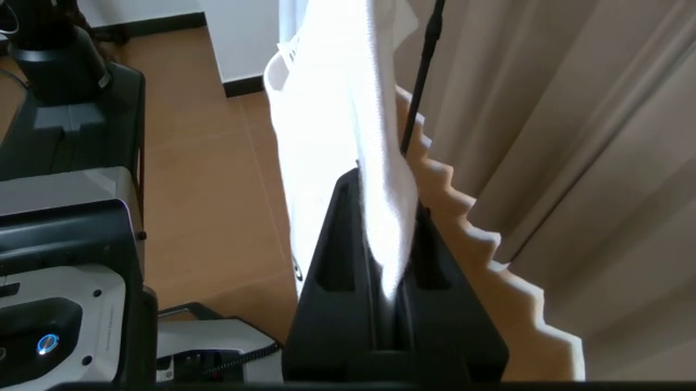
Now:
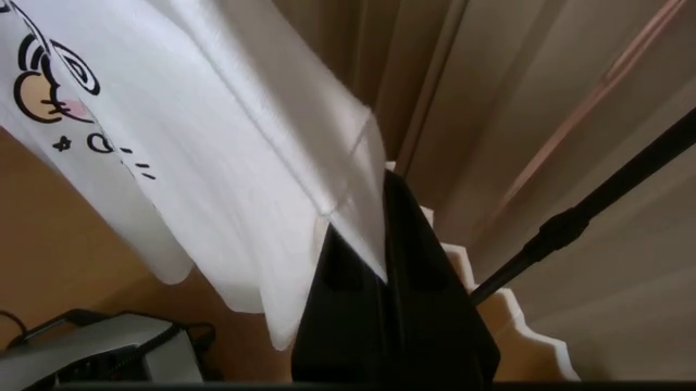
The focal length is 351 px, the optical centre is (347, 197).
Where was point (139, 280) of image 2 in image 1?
[244, 289]
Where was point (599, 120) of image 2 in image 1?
out of view
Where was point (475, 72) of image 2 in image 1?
[628, 170]
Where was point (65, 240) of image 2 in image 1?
[194, 236]
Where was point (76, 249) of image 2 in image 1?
[201, 246]
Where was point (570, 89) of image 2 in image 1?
out of view
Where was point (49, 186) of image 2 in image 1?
[192, 187]
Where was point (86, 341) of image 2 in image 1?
[201, 335]
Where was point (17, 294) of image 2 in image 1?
[150, 273]
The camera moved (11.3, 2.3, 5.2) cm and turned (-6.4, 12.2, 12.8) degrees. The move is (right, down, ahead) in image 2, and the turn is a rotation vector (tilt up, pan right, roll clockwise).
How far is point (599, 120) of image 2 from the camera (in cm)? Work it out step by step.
In image 1: out of view, so can't triangulate
Depth ≈ 66.4 cm
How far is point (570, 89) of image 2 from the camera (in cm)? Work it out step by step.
In image 1: out of view, so can't triangulate
Depth ≈ 67.1 cm
